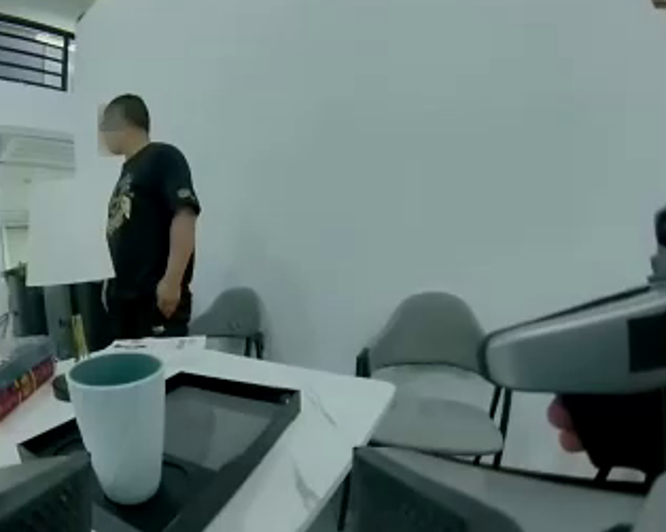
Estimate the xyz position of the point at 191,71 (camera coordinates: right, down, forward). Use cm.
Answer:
(-78.9, -125.2, 172.4)

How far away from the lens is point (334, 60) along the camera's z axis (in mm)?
1429

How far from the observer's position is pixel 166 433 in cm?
33.7

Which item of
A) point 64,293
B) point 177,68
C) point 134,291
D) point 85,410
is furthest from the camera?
point 177,68

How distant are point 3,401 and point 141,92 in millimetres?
2366

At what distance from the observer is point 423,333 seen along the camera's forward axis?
1.280 meters

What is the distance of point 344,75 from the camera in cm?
142.2

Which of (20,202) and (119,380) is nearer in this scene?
(119,380)

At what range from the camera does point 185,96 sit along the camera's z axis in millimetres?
1758

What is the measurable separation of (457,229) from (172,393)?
1202mm

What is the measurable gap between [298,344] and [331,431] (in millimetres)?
1217

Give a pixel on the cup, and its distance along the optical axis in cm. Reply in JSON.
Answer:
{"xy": [115, 429], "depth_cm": 17.5}

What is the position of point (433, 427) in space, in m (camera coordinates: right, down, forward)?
(0.352, 0.510, 1.014)

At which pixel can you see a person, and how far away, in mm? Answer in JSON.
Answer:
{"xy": [149, 227], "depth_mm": 979}

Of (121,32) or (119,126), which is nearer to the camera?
(119,126)

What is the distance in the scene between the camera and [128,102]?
102.4 centimetres

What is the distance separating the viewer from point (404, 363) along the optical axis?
4.155ft

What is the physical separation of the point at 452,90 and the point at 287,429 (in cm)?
139.3

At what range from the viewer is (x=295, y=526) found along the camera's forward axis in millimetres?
231
